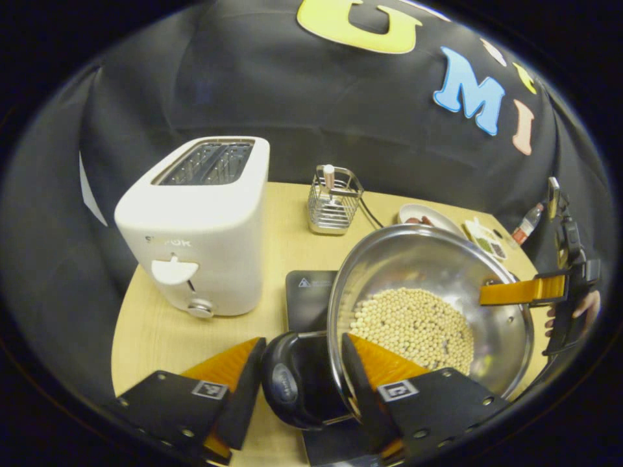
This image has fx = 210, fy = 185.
Q1. Tell me how far into the scene the spot at (x=337, y=82) sits, measured from the camera. Answer in cm.
A1. 21.4 centimetres

Q2. The spot at (x=429, y=148) is how far from the camera, in cm?
A2. 30.5 centimetres

Q3. Camera distance of the spot at (x=235, y=331), in cm?
A3. 15.5 centimetres

